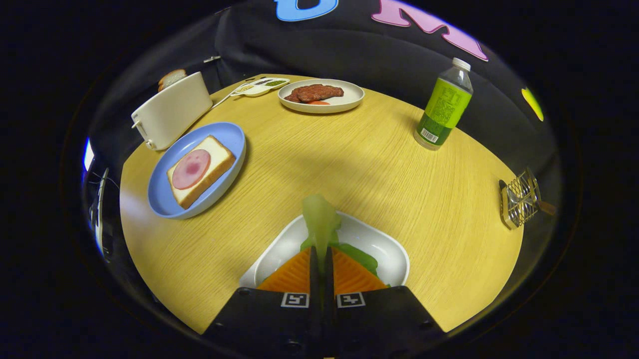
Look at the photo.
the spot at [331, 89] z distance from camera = 33.6cm
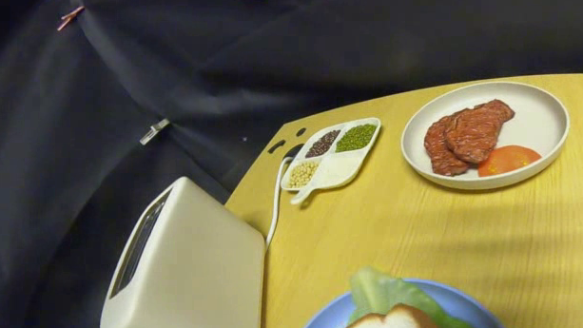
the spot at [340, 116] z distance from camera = 64.7cm
